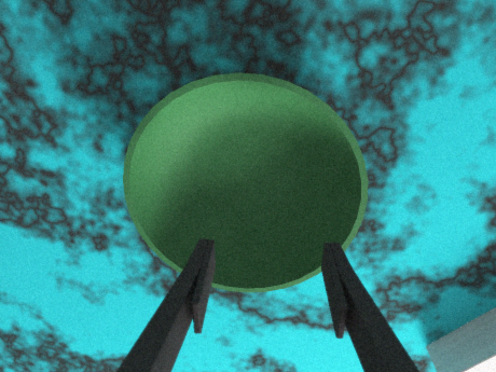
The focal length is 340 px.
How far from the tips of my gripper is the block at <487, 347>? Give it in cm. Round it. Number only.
17
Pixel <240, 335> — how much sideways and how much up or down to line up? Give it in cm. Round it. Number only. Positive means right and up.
-2, -12
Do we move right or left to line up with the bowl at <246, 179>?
left
